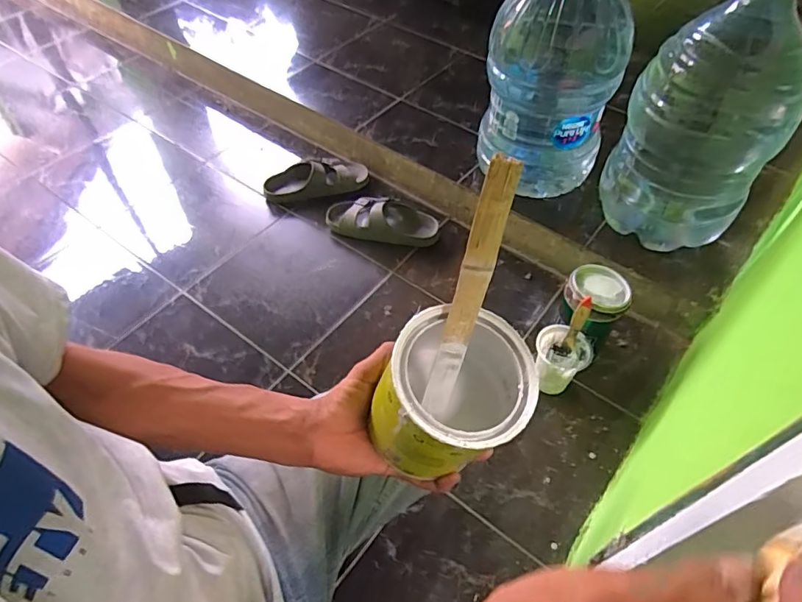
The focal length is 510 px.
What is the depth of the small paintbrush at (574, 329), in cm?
83.6
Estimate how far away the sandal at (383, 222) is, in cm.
112.9
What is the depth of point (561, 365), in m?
0.84
